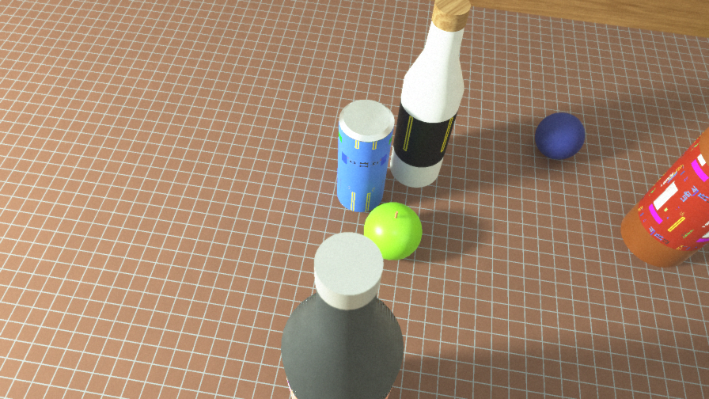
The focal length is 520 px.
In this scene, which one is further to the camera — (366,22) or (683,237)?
(366,22)

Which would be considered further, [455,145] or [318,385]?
[455,145]

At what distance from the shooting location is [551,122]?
61.1 cm

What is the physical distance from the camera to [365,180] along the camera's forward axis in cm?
53.4

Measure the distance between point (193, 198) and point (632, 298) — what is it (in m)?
0.491

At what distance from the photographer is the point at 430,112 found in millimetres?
504

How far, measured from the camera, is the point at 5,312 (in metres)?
0.512

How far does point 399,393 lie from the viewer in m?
0.486

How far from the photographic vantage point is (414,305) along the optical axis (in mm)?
533

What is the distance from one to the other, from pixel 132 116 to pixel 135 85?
0.054m

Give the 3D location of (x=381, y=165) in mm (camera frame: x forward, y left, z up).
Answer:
(522, -27, 35)

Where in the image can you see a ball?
[559, 135]

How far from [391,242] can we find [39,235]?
0.378m

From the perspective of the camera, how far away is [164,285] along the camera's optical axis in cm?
53.4

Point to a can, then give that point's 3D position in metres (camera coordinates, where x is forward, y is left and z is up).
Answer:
(363, 153), at (0.496, -0.009, 0.043)

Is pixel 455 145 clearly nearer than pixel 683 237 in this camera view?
No

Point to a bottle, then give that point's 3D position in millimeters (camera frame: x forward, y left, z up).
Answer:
[343,327], at (250, 5, -62)

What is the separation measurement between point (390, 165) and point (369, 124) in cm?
14.2

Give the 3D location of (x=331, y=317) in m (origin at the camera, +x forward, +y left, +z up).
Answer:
(0.244, 0.011, -0.055)

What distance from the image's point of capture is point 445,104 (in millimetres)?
497
